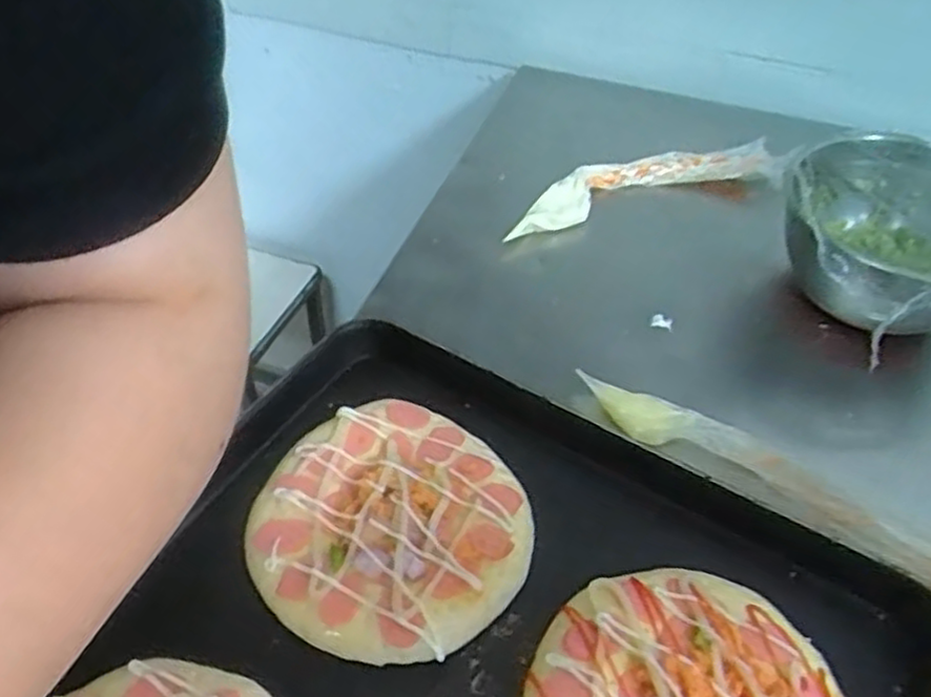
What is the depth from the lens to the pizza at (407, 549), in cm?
42.6
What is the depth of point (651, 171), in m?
0.662
